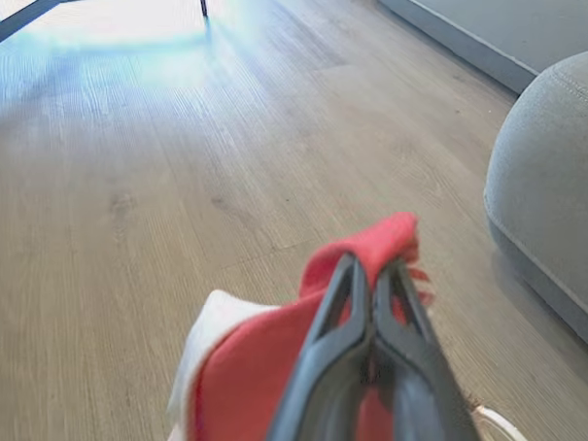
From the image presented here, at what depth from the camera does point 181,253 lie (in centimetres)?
81.2

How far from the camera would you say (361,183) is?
0.912 m

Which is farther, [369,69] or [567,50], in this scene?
[369,69]

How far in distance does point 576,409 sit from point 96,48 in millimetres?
1427

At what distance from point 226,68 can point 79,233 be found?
0.624 m

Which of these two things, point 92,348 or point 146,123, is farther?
point 146,123

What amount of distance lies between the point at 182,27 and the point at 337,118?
693mm

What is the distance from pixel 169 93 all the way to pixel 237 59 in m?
0.231

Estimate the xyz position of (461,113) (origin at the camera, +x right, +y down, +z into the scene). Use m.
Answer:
(0.397, -0.260, 1.083)

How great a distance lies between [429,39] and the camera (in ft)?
4.566

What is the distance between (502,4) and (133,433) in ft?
3.547

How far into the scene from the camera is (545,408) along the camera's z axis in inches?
21.92

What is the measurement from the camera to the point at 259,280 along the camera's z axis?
758mm

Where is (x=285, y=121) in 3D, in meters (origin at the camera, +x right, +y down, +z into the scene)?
(-0.019, -0.223, 1.084)

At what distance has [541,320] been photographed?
0.651 meters

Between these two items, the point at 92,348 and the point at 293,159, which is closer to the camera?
the point at 92,348

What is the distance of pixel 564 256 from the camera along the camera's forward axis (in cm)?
52.8

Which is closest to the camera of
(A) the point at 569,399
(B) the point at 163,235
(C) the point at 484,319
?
(A) the point at 569,399

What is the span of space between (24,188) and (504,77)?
1057 mm

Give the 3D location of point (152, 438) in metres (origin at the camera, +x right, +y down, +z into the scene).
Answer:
(-0.162, 0.254, 0.597)

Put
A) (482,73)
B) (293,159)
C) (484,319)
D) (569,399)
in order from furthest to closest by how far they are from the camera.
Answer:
(482,73) → (293,159) → (484,319) → (569,399)

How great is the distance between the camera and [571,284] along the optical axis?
0.528m

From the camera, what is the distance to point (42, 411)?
25.08 inches
